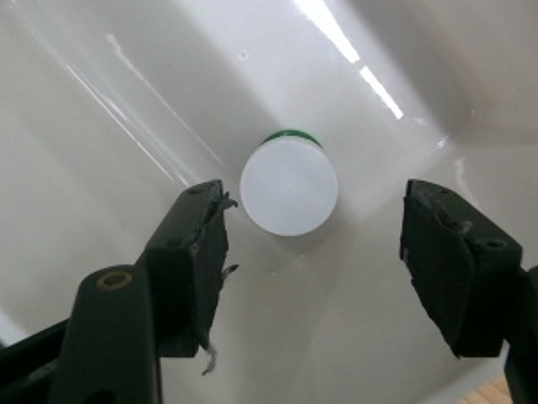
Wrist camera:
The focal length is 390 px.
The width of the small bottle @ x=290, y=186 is 3.9cm.
